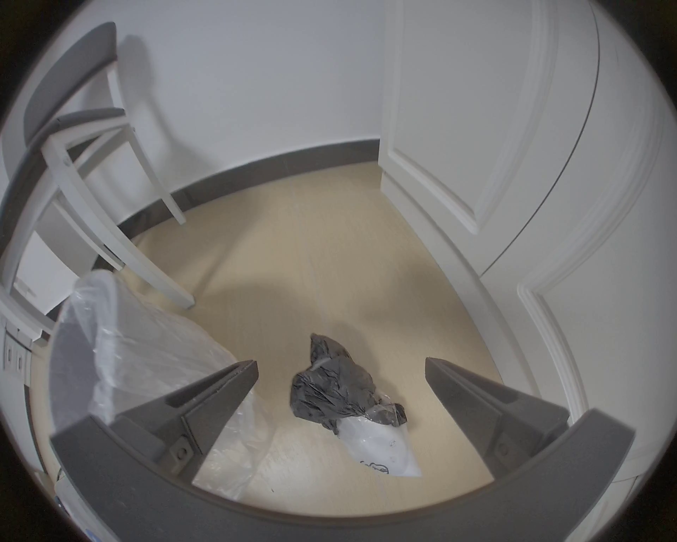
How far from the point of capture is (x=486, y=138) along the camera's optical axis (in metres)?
0.159

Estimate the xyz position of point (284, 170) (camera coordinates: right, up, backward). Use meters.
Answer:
(-0.197, 0.371, -0.595)

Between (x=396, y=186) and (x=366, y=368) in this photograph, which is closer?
(x=366, y=368)

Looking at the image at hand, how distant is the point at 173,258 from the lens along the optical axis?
16.85 inches

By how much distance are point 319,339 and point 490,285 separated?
0.867 ft

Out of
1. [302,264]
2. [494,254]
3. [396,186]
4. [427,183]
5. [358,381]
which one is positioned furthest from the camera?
[396,186]

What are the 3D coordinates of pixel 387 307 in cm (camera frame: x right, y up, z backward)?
(9.1, -6.4, -32.9)

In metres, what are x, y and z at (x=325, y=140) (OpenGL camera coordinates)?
(-0.046, 0.463, -0.553)

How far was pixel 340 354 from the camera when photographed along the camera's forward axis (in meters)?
0.207

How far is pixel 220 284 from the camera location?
1.223 feet

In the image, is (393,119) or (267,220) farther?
(267,220)

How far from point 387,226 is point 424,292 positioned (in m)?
0.196

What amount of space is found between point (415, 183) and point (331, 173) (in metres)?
0.382

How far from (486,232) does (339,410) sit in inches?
11.71

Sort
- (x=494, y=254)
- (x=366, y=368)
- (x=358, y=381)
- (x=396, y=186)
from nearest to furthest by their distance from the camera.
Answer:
(x=358, y=381) < (x=494, y=254) < (x=366, y=368) < (x=396, y=186)

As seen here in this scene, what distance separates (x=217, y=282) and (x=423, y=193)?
49.1 cm

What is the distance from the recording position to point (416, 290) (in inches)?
13.56

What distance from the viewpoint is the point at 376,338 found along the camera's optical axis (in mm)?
298

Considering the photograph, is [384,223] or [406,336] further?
[384,223]

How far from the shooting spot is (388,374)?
26.3cm

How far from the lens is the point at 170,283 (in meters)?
0.287

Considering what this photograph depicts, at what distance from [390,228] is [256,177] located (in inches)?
19.86

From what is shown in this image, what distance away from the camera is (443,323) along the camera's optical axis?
0.993 feet
